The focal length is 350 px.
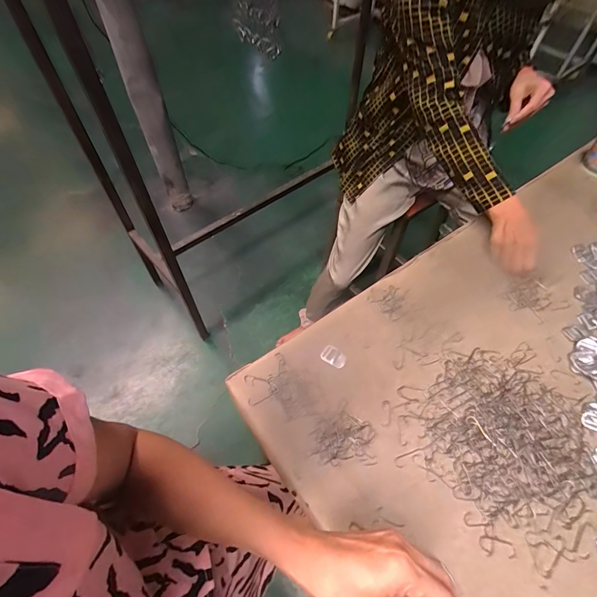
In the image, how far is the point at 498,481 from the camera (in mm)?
441

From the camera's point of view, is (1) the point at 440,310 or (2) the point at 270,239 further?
(2) the point at 270,239

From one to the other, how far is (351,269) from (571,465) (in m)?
0.665

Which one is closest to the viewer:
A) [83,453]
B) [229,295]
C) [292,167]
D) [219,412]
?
[83,453]

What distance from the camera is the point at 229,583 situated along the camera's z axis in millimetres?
430

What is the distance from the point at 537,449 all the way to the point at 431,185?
0.672 metres

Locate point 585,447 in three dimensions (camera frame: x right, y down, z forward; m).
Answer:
(0.390, 0.203, 0.467)

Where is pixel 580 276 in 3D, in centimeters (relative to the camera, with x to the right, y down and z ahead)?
(51.6, -4.0, 63.1)

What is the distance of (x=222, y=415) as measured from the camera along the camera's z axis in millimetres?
1265

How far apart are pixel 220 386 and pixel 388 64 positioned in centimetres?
114.0

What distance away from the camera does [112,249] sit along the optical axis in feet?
5.137

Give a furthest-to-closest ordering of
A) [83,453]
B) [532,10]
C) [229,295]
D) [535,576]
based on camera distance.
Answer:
[229,295] > [532,10] > [535,576] > [83,453]

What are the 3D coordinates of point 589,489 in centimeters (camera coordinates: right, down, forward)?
(37.3, 24.4, 43.8)

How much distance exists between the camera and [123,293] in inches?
64.13

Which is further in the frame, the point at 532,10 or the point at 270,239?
the point at 270,239

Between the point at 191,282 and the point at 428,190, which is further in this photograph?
the point at 191,282

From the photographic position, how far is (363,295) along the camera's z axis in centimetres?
59.9

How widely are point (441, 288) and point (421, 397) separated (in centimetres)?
21.2

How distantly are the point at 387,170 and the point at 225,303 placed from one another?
91.6cm

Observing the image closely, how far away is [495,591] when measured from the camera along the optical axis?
0.380 meters

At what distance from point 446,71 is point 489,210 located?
0.879ft

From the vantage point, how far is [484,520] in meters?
0.419

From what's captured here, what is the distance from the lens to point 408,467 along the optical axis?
44.9 cm
